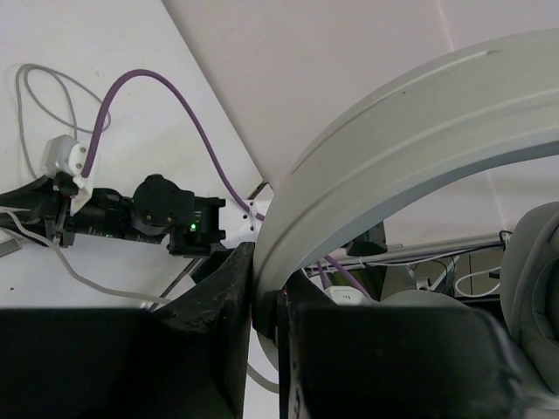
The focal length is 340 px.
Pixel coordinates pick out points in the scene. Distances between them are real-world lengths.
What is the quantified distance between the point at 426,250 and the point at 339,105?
0.424 metres

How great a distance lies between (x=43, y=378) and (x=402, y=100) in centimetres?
8.2

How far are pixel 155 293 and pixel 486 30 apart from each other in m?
0.773

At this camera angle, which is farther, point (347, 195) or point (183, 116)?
point (183, 116)

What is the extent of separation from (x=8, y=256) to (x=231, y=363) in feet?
1.752

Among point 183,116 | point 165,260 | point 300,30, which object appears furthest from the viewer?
point 183,116

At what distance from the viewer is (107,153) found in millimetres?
626

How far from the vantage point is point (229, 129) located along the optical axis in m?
0.929

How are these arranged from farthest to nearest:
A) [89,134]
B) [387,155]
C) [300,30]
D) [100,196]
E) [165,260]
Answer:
[300,30], [165,260], [89,134], [100,196], [387,155]

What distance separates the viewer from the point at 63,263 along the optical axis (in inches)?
20.41

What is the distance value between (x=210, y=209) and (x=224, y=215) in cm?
2.0

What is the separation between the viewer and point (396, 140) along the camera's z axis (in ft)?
0.249

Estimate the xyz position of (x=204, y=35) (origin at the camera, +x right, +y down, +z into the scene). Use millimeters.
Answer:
(-186, -442, 849)

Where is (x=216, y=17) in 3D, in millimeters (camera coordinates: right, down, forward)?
(-152, -468, 813)

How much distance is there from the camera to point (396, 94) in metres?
0.083

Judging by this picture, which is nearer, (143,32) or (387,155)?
(387,155)

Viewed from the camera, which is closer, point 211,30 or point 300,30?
point 300,30

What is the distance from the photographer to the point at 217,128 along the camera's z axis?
0.889 metres

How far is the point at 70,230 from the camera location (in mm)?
394

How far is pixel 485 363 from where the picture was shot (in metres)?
0.030

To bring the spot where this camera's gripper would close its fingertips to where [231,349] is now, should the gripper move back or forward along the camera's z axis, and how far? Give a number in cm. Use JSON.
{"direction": "back", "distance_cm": 6.8}

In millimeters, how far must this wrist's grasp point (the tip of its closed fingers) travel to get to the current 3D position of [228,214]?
329

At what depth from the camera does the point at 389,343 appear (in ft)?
0.102

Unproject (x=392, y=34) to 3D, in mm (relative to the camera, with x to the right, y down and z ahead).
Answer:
(226, -356, 679)

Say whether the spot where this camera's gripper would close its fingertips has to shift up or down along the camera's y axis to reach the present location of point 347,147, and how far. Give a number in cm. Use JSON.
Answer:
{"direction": "up", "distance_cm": 3.3}

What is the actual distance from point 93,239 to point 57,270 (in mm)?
74

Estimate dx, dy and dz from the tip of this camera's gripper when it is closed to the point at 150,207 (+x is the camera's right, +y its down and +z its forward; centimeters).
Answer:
(-13.8, -2.3, 23.4)
